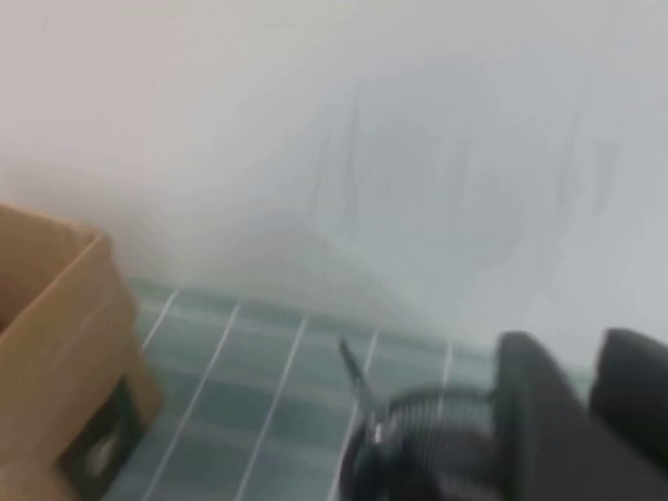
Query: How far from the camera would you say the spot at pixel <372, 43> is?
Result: Somewhere near 30.4 cm.
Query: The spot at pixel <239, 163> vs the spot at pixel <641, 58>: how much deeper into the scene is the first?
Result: Roughly 10.9 cm farther from the camera.
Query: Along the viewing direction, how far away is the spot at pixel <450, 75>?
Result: I'd estimate 30.3 cm.
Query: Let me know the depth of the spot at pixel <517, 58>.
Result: The depth is 29.1 cm.
